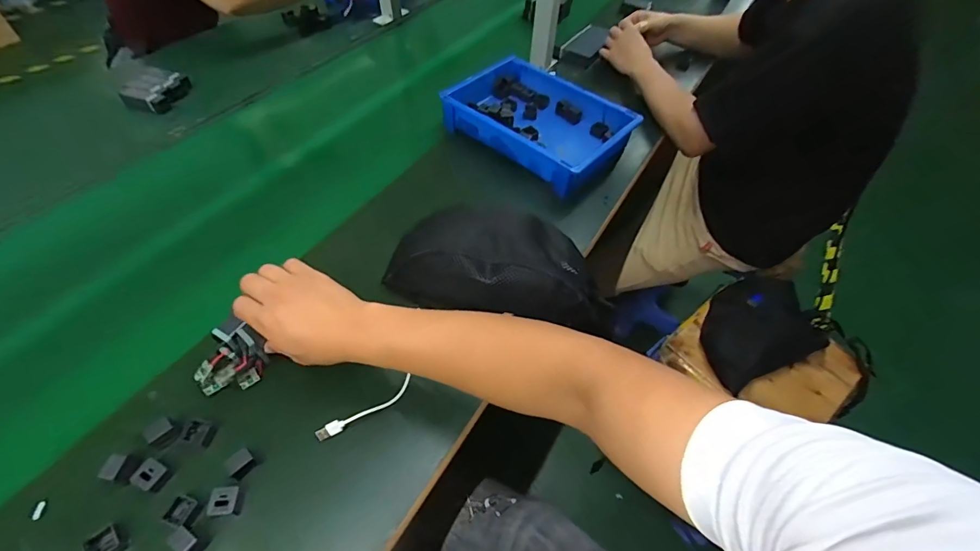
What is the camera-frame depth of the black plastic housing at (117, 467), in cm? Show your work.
Opposite edges: (100, 467), (136, 467)
True span across the line of sight: about 3.6 cm
Span in the image = 136 - 100 = 36 px
Focal length: about 430 px
Depth = focal length * true span / span in the image = 430 * 3.6 / 36 = 43.0 cm
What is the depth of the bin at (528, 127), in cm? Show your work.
Opposite edges: (467, 78), (613, 165)
True span across the line of sight: about 31.1 cm
Span in the image = sqrt((613 - 467)^2 + (165 - 78)^2) = 170 px
Depth = focal length * true span / span in the image = 430 * 31.1 / 170 = 78.7 cm
